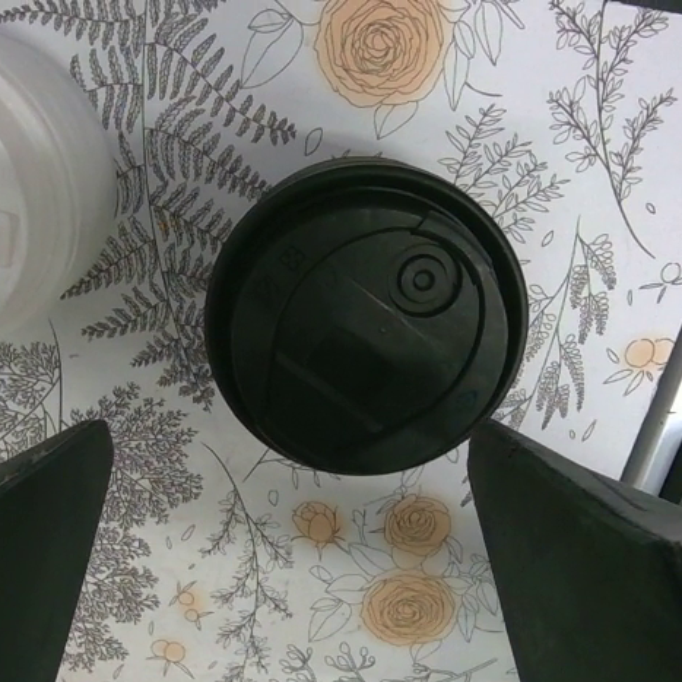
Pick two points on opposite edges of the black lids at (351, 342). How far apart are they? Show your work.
Real size ≈ 8.2 cm
Edge pixels: (286, 457), (443, 182)
Size in the image = √((443 - 286)² + (457 - 182)²) = 317 px
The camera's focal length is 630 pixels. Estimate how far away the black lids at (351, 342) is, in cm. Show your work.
Distance = focal length · real size / size in the image = 630 · 8.2 / 317 = 16.3 cm
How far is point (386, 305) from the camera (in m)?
0.159
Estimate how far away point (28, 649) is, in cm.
10.5
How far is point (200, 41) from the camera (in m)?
0.196
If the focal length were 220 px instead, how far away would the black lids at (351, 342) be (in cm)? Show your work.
Distance = focal length · real size / size in the image = 220 · 8.2 / 317 = 5.7 cm
